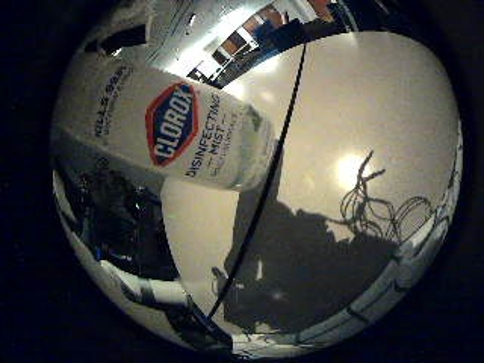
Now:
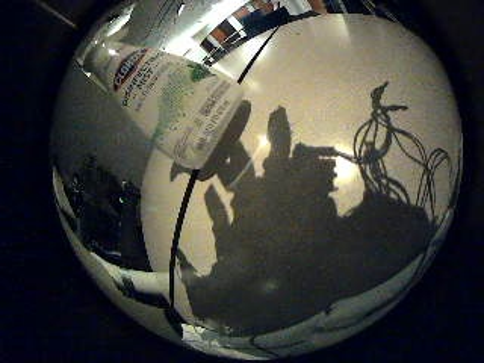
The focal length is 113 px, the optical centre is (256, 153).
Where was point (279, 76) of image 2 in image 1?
[338, 103]
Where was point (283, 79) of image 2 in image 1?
[343, 106]
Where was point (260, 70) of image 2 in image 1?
[315, 92]
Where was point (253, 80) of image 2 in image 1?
[311, 102]
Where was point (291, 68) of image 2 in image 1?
[346, 97]
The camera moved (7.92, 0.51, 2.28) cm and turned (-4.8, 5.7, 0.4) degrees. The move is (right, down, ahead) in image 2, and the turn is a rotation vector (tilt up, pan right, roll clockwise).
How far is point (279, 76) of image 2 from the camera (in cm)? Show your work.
Same point in image 1: (338, 103)
Lens distortion: too large to triangulate
Depth ~ 11.7 cm
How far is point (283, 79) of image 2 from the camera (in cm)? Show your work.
Same point in image 1: (343, 106)
Lens distortion: too large to triangulate
Depth ~ 11.0 cm
